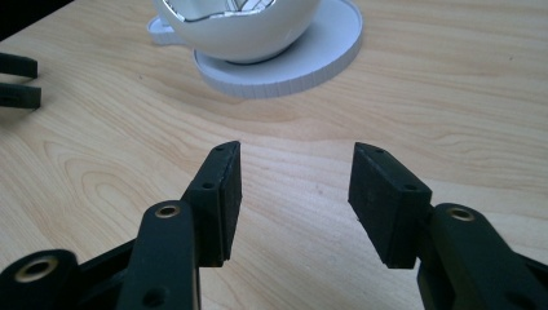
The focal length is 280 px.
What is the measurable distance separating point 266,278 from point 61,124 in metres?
0.260

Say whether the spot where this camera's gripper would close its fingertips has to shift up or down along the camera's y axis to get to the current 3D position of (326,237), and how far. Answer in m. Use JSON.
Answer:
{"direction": "down", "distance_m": 0.040}

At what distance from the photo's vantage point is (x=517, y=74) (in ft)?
0.669

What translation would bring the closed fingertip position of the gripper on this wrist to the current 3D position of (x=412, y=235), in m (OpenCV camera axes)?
(0.029, 0.015, -0.036)

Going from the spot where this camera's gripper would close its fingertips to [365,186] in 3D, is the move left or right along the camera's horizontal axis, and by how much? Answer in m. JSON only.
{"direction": "right", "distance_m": 0.021}

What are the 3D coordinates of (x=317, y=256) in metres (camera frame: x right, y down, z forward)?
(0.024, 0.056, 0.153)

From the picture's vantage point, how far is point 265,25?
198 millimetres

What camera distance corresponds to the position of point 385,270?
0.143 m

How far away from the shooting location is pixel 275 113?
22.6 cm

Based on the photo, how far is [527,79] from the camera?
200mm

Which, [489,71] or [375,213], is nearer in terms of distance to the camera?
[375,213]

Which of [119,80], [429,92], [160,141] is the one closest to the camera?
[429,92]

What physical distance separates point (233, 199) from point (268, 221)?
0.087 metres

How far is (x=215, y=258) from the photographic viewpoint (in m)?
0.079

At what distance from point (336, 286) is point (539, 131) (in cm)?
15.9

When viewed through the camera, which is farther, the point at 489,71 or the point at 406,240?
the point at 489,71

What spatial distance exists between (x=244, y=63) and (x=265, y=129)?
7.3 centimetres

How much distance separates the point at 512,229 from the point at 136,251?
0.174 m

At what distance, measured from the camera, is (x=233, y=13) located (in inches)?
7.53

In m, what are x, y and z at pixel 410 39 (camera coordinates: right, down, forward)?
(0.124, -0.104, 0.252)

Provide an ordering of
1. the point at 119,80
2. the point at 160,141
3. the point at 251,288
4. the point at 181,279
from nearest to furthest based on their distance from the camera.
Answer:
1. the point at 181,279
2. the point at 251,288
3. the point at 160,141
4. the point at 119,80

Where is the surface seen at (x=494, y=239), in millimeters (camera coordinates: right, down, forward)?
(47, 18, 60)

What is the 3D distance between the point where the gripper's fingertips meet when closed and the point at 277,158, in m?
0.087

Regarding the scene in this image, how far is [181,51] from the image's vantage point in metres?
0.317

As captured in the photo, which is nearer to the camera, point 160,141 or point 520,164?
point 520,164

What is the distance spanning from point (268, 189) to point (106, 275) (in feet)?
0.410

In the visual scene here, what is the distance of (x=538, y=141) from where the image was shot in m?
0.169
